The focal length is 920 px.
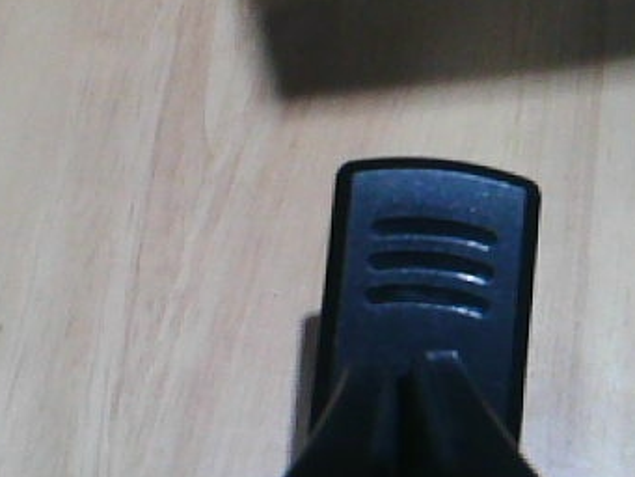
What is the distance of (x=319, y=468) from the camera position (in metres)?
0.089

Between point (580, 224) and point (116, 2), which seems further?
point (116, 2)

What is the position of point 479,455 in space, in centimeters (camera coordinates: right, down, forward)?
(1.6, 2.1, 8.9)

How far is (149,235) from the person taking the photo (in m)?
0.233

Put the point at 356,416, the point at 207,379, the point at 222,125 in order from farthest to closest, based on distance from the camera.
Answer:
the point at 222,125, the point at 207,379, the point at 356,416

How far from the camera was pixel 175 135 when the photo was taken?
0.795 feet

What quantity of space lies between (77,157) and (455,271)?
0.141 metres

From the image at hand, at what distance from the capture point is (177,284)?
227 millimetres

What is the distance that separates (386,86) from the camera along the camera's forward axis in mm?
244

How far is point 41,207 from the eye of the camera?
0.781 ft

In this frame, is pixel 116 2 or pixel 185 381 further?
pixel 116 2

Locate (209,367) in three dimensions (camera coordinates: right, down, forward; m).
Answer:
(-0.025, 0.030, 0.219)

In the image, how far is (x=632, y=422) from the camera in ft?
0.681

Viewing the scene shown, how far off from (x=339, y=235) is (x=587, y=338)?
105 millimetres

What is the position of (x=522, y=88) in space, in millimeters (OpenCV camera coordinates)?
(55, -40, 241)

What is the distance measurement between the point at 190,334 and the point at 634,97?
0.130 meters

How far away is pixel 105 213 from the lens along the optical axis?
23.6 centimetres

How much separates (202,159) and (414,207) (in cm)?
11.7

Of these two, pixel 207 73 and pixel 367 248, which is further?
pixel 207 73

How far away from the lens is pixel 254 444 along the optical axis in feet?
0.695

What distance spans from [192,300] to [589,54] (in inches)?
4.89

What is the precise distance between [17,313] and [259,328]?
0.058 metres

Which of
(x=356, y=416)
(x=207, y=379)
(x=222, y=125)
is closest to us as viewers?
(x=356, y=416)
